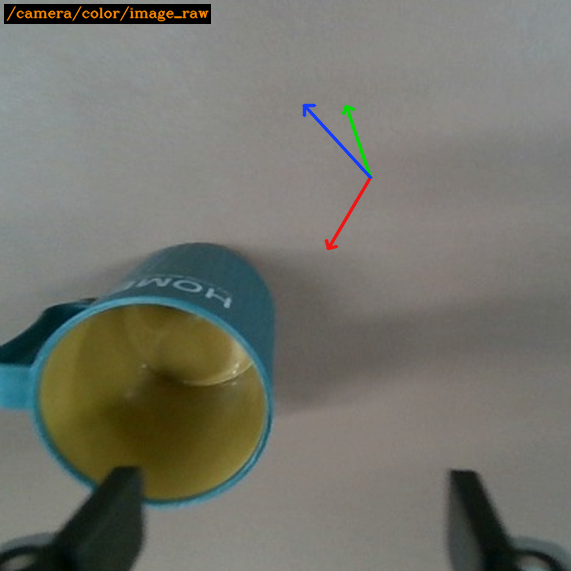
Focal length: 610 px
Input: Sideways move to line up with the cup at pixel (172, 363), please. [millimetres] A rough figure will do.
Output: left: 73 mm
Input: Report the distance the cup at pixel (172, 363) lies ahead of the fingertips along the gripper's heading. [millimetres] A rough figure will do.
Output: approx. 145 mm
